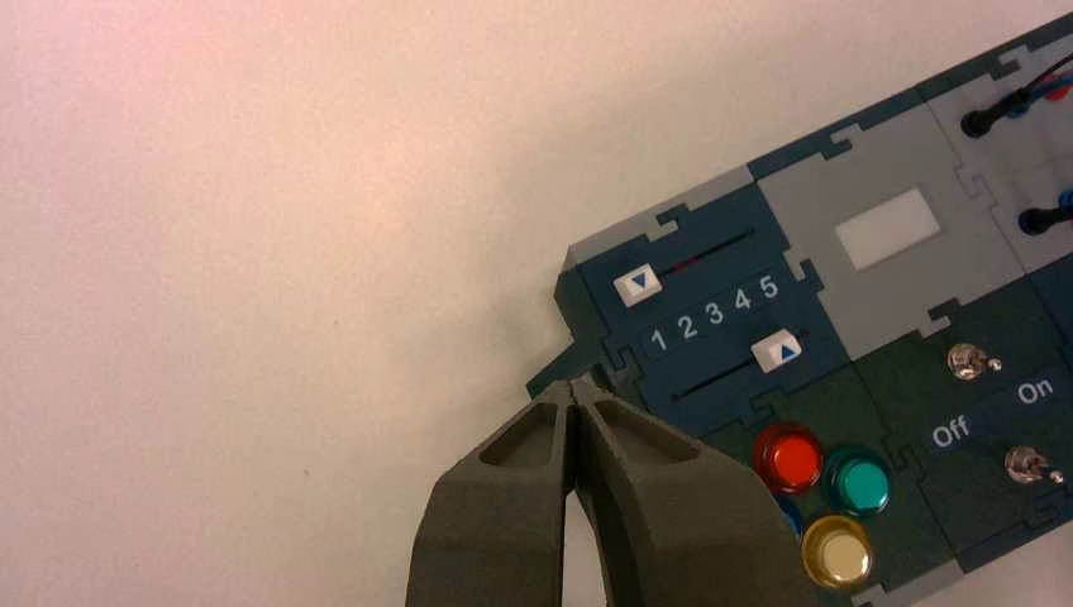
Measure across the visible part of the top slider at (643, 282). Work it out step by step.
True size ≈ 1.9 cm
Edges: (618, 295), (657, 276)
Apparent size = sqrt((657 - 618)^2 + (295 - 276)^2) = 43 px
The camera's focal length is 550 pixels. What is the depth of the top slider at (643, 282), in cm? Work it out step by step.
Depth = focal length * true size / apparent size = 550 * 1.9 / 43 = 24.3 cm
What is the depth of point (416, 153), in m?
0.36
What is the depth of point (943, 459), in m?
0.26
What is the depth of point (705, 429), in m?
0.26
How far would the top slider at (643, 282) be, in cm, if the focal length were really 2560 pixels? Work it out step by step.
Depth = focal length * true size / apparent size = 2560 * 1.9 / 43 = 113.1 cm
